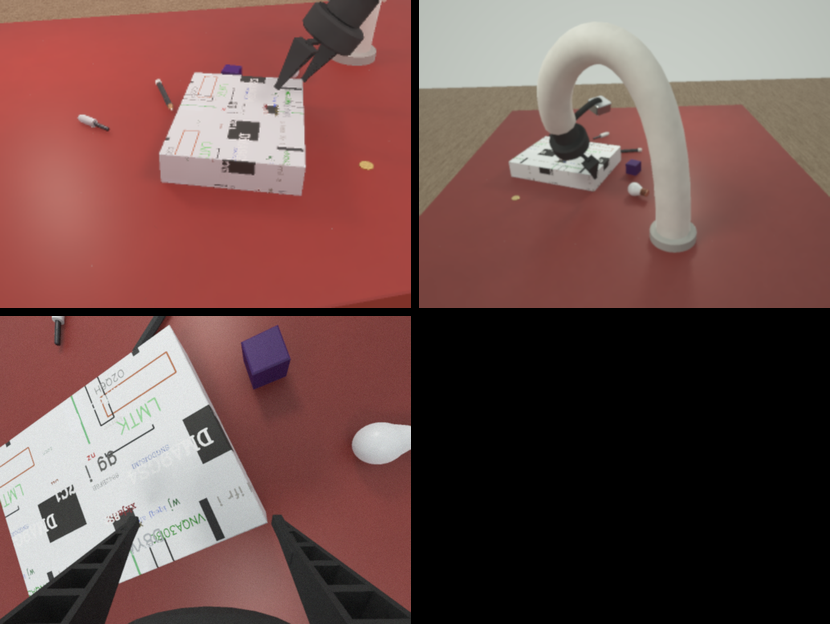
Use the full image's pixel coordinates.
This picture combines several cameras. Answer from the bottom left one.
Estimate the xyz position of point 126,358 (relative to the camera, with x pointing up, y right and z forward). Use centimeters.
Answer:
(9.8, -7.0, 17.6)

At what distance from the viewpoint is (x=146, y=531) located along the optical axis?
0.546 ft

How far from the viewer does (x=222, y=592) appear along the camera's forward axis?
0.632ft

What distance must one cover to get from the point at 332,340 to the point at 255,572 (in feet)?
0.71

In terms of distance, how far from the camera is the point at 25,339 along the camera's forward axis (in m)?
0.27

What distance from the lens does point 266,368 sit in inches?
6.26

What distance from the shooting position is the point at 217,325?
7.93 inches

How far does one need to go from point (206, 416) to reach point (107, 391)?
97 mm

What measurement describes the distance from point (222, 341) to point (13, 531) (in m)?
0.29

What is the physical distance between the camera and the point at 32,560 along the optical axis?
0.651 feet

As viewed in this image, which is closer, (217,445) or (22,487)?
(217,445)

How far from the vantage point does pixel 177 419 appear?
162mm

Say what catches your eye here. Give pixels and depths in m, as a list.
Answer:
- block (266,357): 0.159 m
- bulb (381,442): 0.137 m
- pencil (150,330): 0.211 m
- box (127,469): 0.173 m
- plug (58,328): 0.246 m

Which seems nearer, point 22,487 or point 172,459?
point 172,459

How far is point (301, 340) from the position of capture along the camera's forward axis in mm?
181

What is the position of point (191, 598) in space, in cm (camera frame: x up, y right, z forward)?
(-12.9, -1.4, 20.1)

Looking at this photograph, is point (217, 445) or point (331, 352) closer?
point (217, 445)

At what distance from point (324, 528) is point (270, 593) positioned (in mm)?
76
